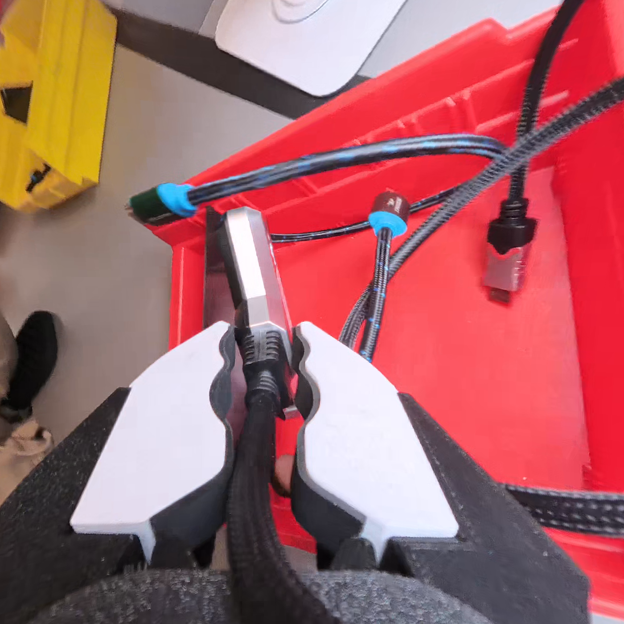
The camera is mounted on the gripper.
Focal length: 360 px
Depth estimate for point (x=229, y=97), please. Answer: 40.5 centimeters
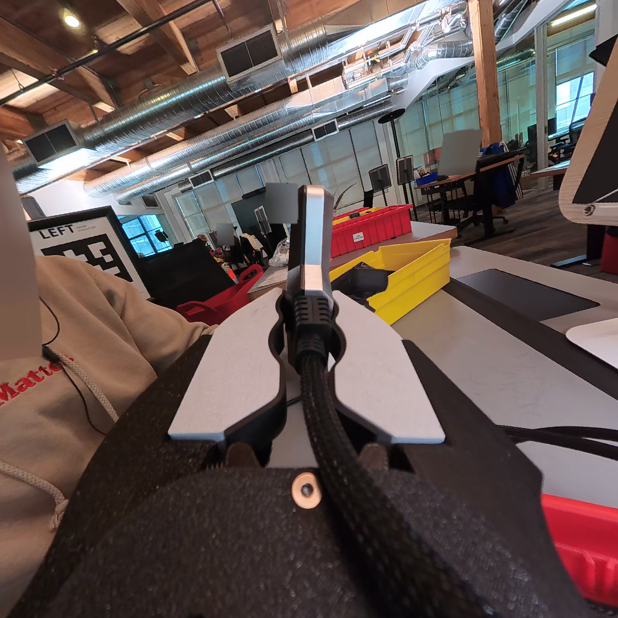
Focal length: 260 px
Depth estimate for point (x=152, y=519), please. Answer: 4.5 centimeters
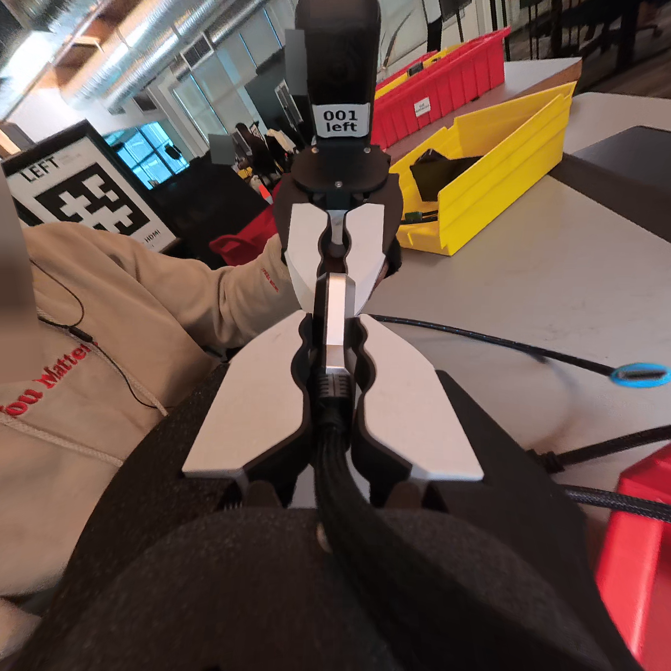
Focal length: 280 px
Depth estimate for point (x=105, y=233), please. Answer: 40.8 centimeters
